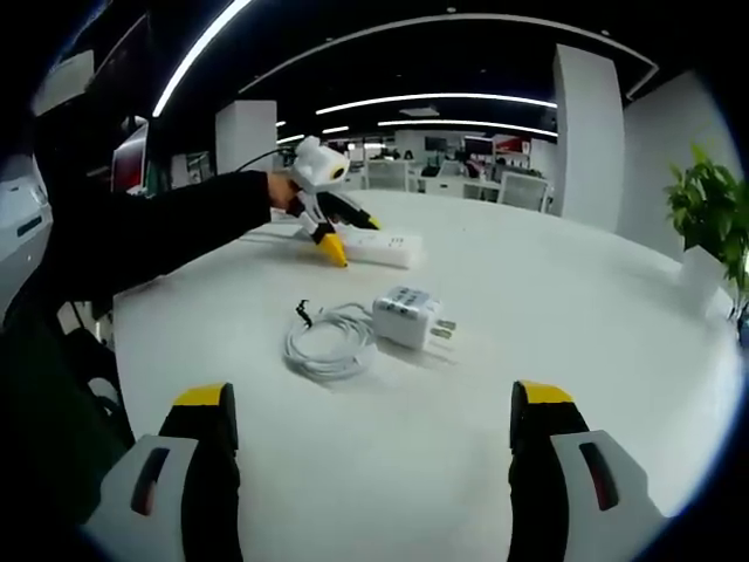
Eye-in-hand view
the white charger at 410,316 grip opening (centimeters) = 4.5
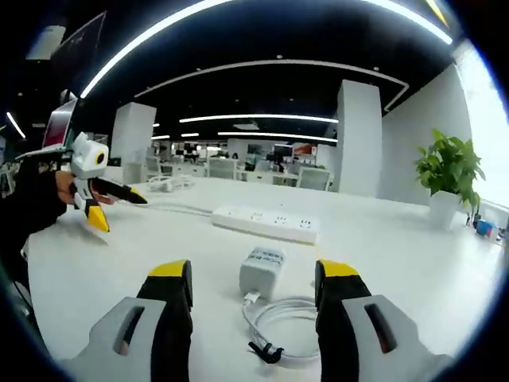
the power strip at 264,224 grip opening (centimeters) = 5.3
